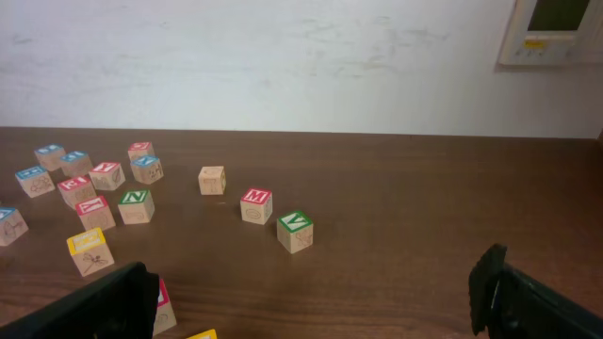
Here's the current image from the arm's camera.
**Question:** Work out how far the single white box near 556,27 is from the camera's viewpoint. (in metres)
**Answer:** Seen from the camera, the single white box near 556,27 lies at a depth of 0.501 m.

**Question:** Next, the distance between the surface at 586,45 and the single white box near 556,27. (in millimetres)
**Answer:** The Euclidean distance from the surface at 586,45 to the single white box near 556,27 measures 67 mm.

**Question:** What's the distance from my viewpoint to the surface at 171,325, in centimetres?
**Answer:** The surface at 171,325 is at a depth of 26.0 cm.

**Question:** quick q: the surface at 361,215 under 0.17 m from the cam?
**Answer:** no

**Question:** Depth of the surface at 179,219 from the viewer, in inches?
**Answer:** The distance from the camera to the surface at 179,219 is 15.1 in.

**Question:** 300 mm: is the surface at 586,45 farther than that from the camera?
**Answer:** yes

